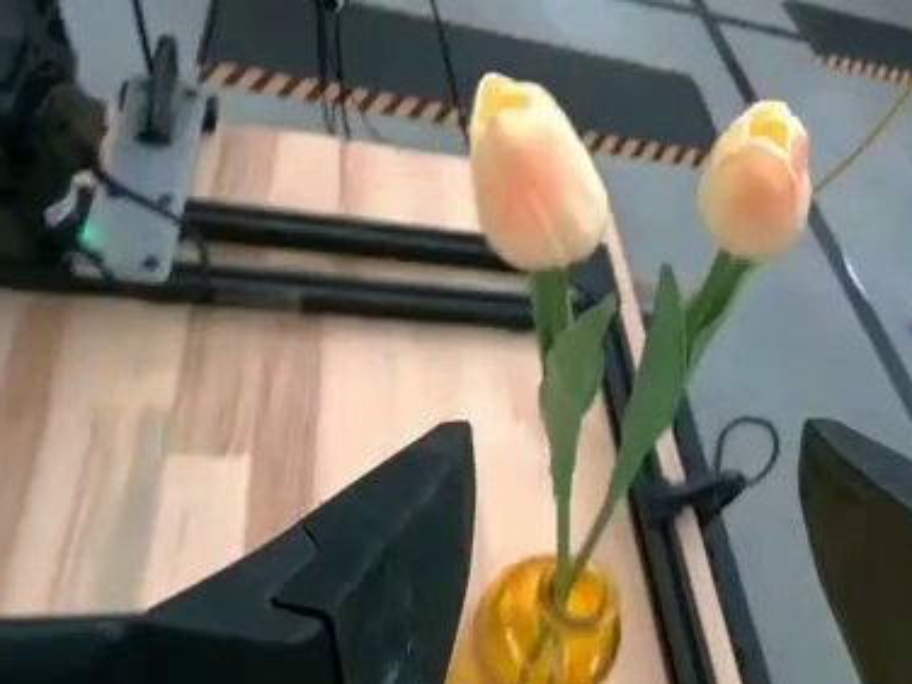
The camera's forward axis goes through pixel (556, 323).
- Where is the peach bud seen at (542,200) located with respect to the camera? Answer as x, y, z in centimetres, with axes x right, y down, z forward.
= -0.6, -2.9, 18.0
- Assuming the axes x right, y down, z forward, what is the location of the yellow vase in centimetres relative to the camera?
= -1.2, 13.7, 32.8
